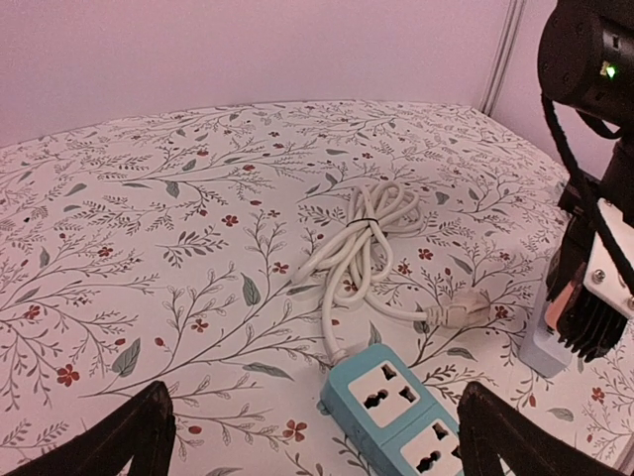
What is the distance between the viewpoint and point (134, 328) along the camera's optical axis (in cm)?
22.3

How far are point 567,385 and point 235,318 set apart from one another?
0.954 ft

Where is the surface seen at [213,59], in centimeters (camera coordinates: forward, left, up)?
(50.4, 17.0, 29.2)

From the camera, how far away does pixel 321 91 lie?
62.8 centimetres

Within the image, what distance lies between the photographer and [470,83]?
2.492ft

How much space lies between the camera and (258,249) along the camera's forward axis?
0.999ft

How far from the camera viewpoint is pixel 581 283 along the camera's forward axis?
13.6 cm

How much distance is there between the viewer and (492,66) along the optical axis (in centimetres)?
74.6

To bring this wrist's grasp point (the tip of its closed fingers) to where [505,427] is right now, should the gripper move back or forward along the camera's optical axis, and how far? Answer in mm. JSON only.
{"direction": "back", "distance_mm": 28}

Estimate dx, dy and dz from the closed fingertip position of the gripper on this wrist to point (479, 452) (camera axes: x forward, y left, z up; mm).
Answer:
(-16, -48, -12)

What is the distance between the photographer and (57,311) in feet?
0.713

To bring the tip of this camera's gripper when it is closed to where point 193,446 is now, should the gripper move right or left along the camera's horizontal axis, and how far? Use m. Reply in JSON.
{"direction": "left", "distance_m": 0.073}

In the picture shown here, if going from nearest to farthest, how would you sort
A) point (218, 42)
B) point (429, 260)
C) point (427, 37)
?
point (429, 260), point (218, 42), point (427, 37)

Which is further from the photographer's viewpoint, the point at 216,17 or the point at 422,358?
the point at 216,17

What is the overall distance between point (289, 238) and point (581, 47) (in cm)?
27.5

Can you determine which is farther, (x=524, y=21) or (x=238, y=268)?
(x=524, y=21)

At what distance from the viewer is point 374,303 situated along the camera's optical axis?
0.868 ft

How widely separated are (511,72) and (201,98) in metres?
0.775

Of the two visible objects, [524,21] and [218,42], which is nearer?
[218,42]

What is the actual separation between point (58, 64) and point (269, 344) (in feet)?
1.751

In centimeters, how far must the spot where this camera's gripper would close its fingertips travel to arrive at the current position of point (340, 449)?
11.9

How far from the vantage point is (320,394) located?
0.667 ft

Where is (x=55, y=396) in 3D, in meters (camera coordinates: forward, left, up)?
(0.167, 0.179, -0.113)

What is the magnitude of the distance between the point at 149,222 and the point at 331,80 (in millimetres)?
467

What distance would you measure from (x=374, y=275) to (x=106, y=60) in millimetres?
515

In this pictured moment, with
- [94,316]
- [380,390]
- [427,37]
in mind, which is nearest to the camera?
[380,390]

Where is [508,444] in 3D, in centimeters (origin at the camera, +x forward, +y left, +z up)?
(6.2, -4.8, -5.2)
